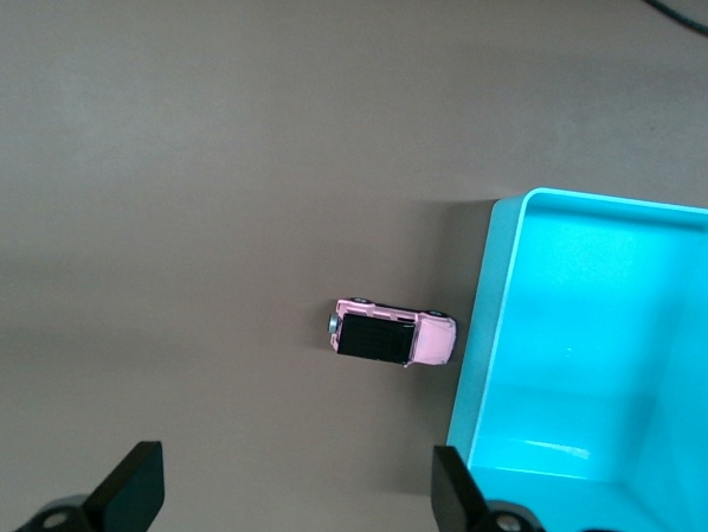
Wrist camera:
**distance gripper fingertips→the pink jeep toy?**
around 28.7 centimetres

